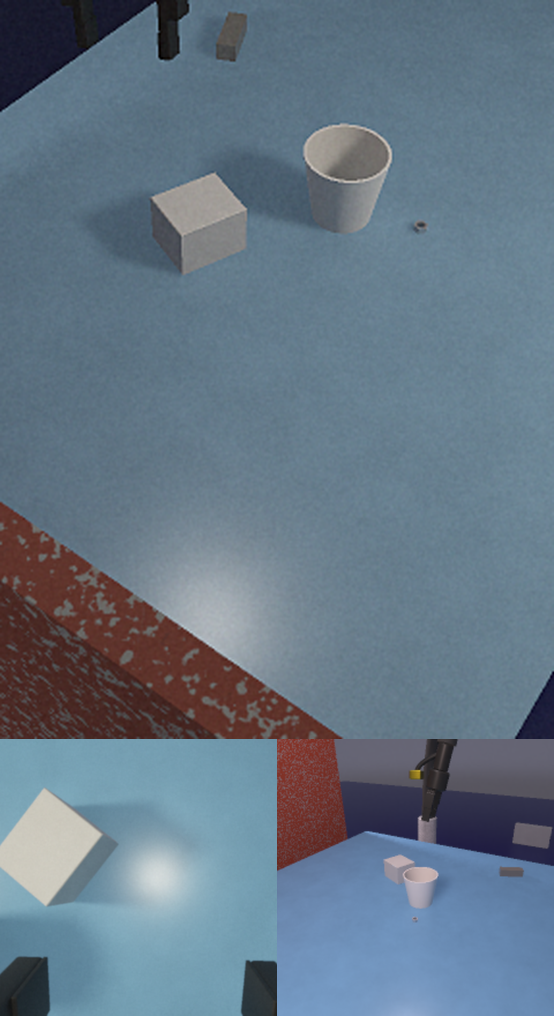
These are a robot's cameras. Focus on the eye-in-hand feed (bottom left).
(1) Does the end effector have to travel left to line up with the box at [54, 850]?
Solution: yes
(2) How far into the scene is the box at [54, 850], counting from the camera, in cm?
Solution: 22.4 cm
(3) Compute the up-down displacement of the box at [54, 850] from the gripper's pointing axis in the gripper's frame. (Unit: cm)
Solution: up 4.0 cm
